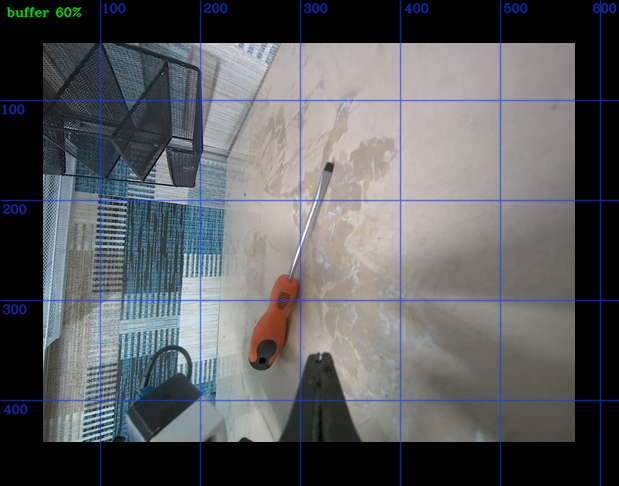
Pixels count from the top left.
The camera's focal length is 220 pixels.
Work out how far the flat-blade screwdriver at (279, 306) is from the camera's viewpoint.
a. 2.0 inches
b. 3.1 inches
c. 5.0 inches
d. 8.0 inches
d
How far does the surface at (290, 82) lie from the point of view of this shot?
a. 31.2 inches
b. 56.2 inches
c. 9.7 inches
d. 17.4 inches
c
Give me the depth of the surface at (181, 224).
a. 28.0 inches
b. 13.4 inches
a
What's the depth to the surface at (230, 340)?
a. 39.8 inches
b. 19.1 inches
b
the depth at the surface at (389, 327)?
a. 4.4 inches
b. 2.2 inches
a
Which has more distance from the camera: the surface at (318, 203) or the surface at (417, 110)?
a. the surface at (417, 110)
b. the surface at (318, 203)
b
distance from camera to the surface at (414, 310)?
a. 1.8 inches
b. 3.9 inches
b
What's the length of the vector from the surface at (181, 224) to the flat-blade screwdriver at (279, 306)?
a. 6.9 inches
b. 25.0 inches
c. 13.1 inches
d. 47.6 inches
b
